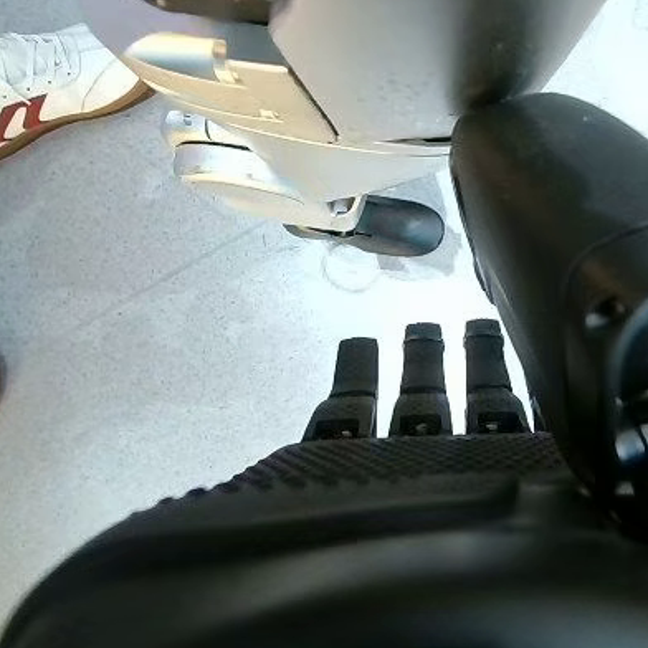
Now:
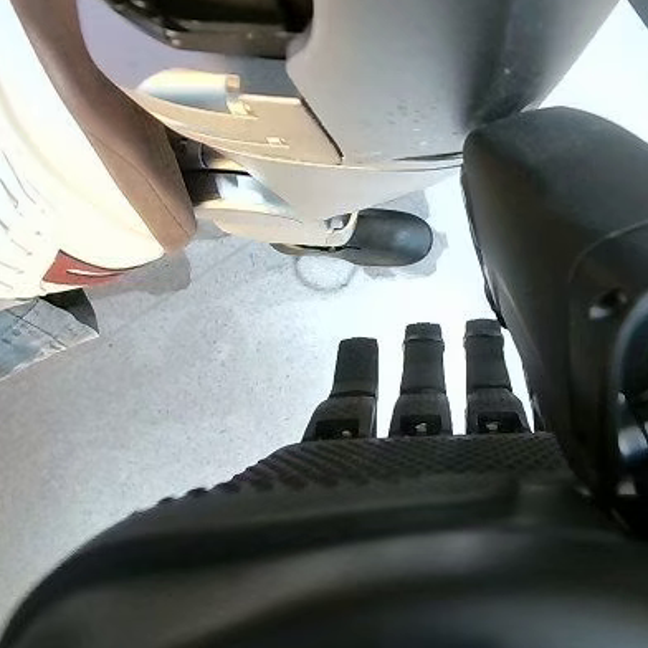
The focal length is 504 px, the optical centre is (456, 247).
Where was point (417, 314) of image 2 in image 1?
[425, 310]
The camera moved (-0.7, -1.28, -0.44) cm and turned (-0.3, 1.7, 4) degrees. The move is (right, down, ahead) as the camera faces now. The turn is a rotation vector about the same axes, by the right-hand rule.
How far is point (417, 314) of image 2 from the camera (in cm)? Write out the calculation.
In image 1: (425, 310)
Lens distortion: small
With the camera's turn undone = (425, 310) rotated by (0.3, -1.7, -4) degrees = (414, 310)
Parallax in y = 310 - 314 = -4 px, too small to triangulate
Depth: about 74.2 cm
